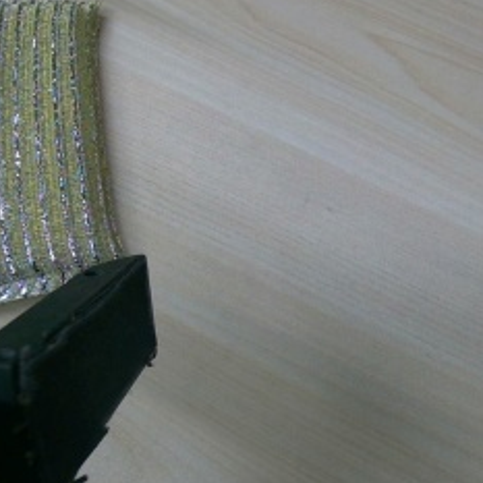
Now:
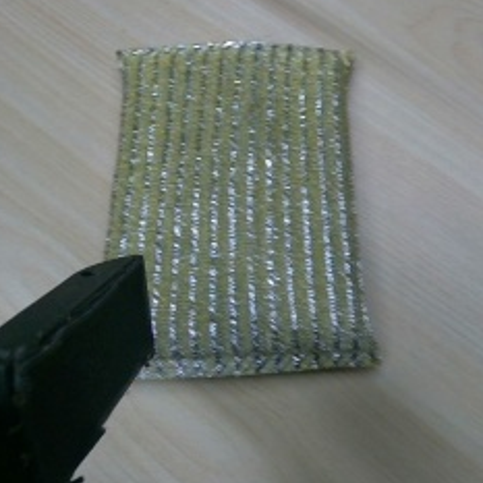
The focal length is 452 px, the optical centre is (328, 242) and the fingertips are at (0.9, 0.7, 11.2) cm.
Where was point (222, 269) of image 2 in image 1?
out of view
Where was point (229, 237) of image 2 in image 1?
out of view
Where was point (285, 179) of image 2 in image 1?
[14, 117]
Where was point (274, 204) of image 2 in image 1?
[5, 141]
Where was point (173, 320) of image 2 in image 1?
out of view
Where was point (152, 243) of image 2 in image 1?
out of view
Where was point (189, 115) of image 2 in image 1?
out of view
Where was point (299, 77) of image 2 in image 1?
[31, 23]
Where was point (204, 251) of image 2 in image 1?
out of view
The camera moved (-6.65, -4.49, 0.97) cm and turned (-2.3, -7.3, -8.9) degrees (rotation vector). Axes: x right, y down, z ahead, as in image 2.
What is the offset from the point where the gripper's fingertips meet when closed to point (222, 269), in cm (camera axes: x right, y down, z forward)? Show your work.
Same point in image 1: out of view, so can't triangulate
Depth ≈ 15.6 cm
Right of the camera = (x − centre x) × depth / focal length = (222 − 328) × 15.6 / 452 = -3.7 cm
Down from the camera = (y − centre y) × depth / focal length = (269 − 242) × 15.6 / 452 = 0.9 cm
Offset = (right, down, depth) − fingertips = (-3.7, 0.9, 15.6) − (0.9, 0.7, 11.2) = (-4.6, 0.2, 4.4) cm
Would closing now pinch that exact spot? no
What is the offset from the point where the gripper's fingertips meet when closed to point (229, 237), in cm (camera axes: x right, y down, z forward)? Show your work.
Same point in image 1: out of view, so can't triangulate
Depth ≈ 15.9 cm
Right of the camera = (x − centre x) × depth / focal length = (229 − 328) × 15.9 / 452 = -3.5 cm
Down from the camera = (y − centre y) × depth / focal length = (237 − 242) × 15.9 / 452 = -0.2 cm
Offset = (right, down, depth) − fingertips = (-3.5, -0.2, 15.9) − (0.9, 0.7, 11.2) = (-4.4, -0.9, 4.7) cm
Would closing now pinch that exact spot? no
